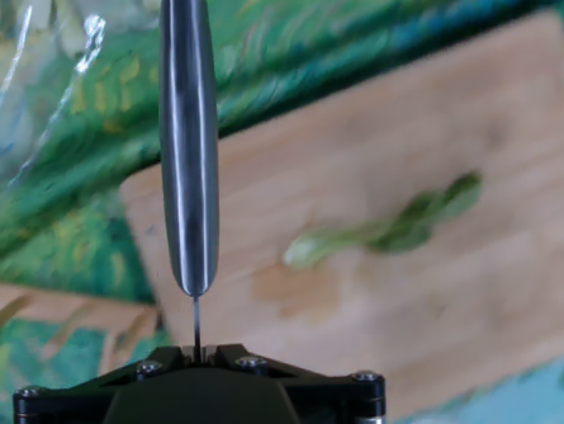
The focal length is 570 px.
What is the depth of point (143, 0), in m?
0.423
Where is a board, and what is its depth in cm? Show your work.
Pixel: (503, 158)
Opposite edges: (347, 90), (463, 391)
Span in the image = sqrt((463 - 347)**2 + (391 - 90)**2) = 323 px
True span ~ 23.6 cm
Distance = focal length * true span / span in the image = 570 * 23.6 / 323 = 41.6 cm
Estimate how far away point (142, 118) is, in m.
0.414
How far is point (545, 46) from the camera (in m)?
0.404
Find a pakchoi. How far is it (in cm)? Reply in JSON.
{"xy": [389, 226], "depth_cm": 41.0}
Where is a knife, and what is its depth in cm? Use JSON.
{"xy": [190, 145], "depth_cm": 16.1}
